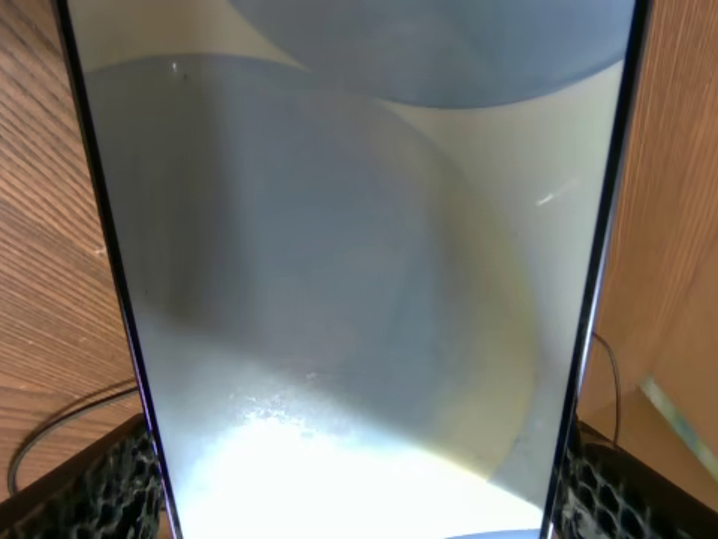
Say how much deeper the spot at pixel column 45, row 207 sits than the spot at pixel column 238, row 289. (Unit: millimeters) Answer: 128 mm.
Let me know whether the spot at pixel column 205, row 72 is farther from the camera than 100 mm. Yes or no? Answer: No.
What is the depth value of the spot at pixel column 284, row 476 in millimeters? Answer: 89 mm.
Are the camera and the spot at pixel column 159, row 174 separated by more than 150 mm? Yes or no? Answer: No.
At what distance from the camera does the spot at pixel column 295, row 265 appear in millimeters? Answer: 74 mm.
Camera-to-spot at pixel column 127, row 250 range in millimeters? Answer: 74 mm.
